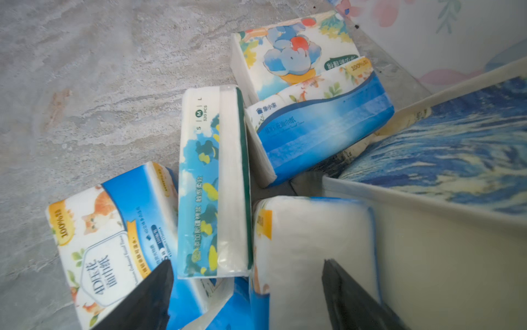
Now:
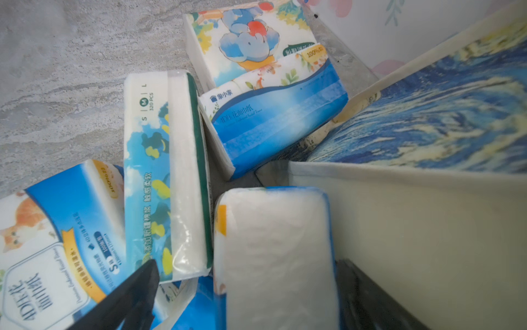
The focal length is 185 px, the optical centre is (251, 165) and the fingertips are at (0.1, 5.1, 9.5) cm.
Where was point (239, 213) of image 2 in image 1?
[284, 220]
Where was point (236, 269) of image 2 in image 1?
[280, 271]
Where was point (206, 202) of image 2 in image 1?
[248, 206]
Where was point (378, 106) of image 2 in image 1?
[426, 126]
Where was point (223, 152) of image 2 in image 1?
[266, 161]
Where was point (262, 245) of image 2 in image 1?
[305, 252]
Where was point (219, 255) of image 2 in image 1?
[263, 257]
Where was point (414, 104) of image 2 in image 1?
[467, 129]
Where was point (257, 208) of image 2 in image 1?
[301, 216]
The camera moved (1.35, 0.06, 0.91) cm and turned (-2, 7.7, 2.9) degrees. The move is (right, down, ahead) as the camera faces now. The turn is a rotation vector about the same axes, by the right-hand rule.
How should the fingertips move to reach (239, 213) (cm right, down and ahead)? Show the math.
In image 1: (284, 220)
Lens distortion: small
Without the rotation = (284, 220) rotated by (2, -7.7, -2.9) degrees = (261, 211)
Shift in x = 261 − 239 = 22 px
Pixels from centre = 261 − 251 = 10 px
Depth = (focal length × move right − pixels from centre × move ahead) ÷ shift = (185 × 1.35 − 10 × 0.91) ÷ 22 = (249.75 − 9.1) ÷ 22 = 240.65 ÷ 22 = 10.9 cm
Right of the camera ≈ -0.7 cm
Down from the camera ≈ 2.7 cm
From the fingertips = (right, down, depth) − fingertips = (-0.7, 2.7, 10.9) − (0.1, 5.1, 9.5) = (-0.8, -2.4, 1.4) cm
Between the fingers? no
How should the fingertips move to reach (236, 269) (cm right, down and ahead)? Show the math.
In image 1: (280, 271)
Lens distortion: small
Without the rotation = (280, 271) rotated by (2, -7.7, -2.9) degrees = (260, 260)
Shift in x = 260 − 236 = 24 px
Pixels from centre = 260 − 251 = 9 px
Depth = (focal length × move right − pixels from centre × move ahead) ÷ shift = (185 × 1.35 − 9 × 0.91) ÷ 24 = (249.75 − 8.19) ÷ 24 = 241.56 ÷ 24 = 10.1 cm
Right of the camera ≈ -0.8 cm
Down from the camera ≈ 5.3 cm
From the fingertips = (right, down, depth) − fingertips = (-0.8, 5.3, 10.1) − (0.1, 5.1, 9.5) = (-0.9, 0.2, 0.6) cm
Between the fingers? yes
